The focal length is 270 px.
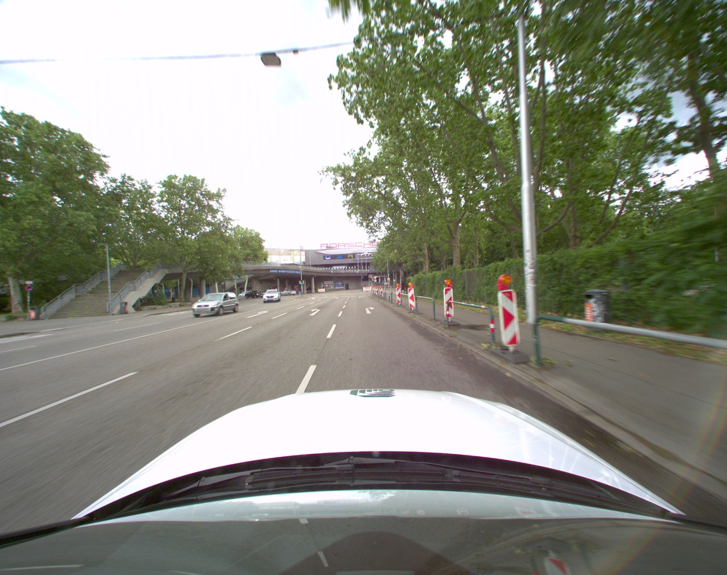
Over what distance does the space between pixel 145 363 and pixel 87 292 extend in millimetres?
31172

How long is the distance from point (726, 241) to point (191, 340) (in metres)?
13.0

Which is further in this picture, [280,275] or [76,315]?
[280,275]

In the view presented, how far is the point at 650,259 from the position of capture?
6.15 metres

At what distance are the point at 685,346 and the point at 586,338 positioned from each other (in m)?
1.45

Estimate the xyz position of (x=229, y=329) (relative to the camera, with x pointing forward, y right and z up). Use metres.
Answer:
(10.81, -5.52, -1.69)

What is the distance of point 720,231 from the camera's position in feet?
16.5

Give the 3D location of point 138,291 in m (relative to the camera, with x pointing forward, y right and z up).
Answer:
(28.10, -23.80, -0.55)

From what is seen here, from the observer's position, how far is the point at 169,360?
610 cm

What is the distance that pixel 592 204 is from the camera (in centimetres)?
1137

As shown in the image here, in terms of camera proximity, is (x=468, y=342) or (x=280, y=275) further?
(x=280, y=275)

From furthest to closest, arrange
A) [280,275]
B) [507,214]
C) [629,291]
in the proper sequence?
1. [280,275]
2. [507,214]
3. [629,291]

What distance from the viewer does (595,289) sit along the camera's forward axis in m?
6.56

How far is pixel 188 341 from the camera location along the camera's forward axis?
846 centimetres

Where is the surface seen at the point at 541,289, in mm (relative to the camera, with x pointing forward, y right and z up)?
(10017, 6367, -141)

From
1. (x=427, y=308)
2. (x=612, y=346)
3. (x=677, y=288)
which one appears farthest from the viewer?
(x=427, y=308)

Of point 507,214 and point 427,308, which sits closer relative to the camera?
point 507,214

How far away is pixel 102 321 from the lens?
19.1 metres

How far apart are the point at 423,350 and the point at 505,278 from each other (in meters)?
8.43

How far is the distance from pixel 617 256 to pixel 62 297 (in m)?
42.6

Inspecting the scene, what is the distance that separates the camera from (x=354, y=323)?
1141 cm

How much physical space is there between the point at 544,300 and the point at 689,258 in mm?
4595

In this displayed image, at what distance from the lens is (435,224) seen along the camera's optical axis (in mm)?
19218
